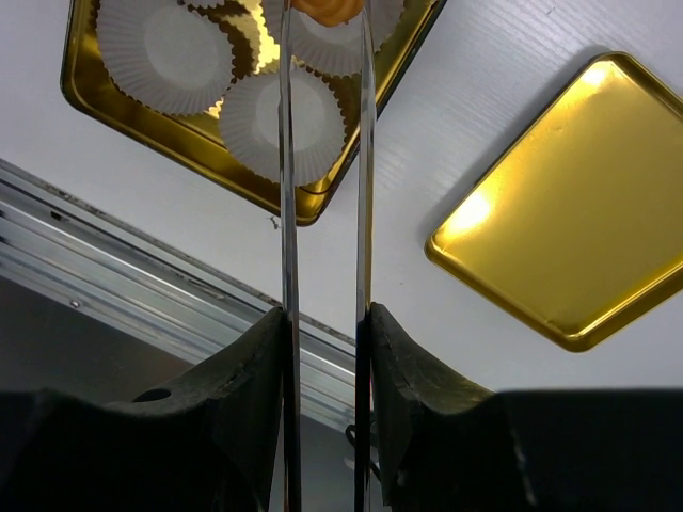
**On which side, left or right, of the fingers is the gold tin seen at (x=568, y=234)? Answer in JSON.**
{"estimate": "right"}

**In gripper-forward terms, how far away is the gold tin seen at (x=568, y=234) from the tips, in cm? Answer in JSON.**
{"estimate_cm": 12.9}

